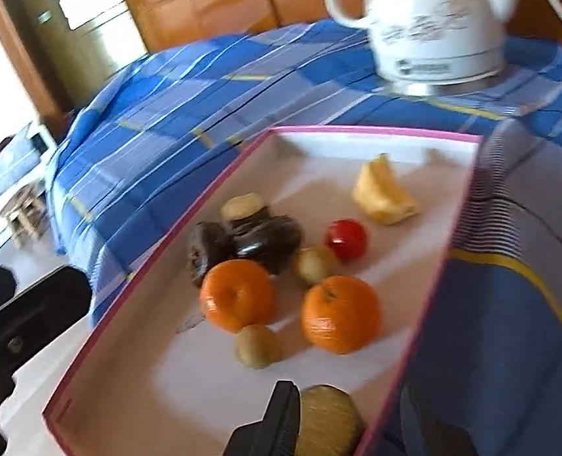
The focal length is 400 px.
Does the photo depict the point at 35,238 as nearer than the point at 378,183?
No

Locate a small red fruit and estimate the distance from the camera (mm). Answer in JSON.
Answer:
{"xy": [347, 239], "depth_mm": 235}

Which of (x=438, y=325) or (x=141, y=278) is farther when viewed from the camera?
(x=141, y=278)

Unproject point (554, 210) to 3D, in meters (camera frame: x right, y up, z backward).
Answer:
(0.177, 0.018, -0.220)

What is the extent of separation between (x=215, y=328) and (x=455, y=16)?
1.139ft

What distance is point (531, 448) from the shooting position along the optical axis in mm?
128

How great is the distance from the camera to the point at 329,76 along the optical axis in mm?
491

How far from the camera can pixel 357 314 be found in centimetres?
18.0

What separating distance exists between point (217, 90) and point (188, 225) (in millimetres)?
388

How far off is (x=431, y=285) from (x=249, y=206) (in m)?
0.147

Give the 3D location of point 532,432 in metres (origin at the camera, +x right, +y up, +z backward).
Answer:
(0.107, -0.087, -0.132)

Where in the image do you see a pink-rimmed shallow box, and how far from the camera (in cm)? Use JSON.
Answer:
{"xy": [398, 299], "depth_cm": 21.3}

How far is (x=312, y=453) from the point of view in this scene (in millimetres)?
140

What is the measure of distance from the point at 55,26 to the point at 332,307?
4.551 m

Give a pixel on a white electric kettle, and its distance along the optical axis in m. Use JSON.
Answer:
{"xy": [434, 19], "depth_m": 0.332}

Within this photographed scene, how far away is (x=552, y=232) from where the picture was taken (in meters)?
0.203

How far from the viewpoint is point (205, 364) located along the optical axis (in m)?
0.225

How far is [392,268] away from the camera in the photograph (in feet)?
0.756

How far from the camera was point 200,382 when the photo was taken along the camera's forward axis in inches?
8.54

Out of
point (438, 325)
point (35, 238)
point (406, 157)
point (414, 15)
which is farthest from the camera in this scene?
point (35, 238)
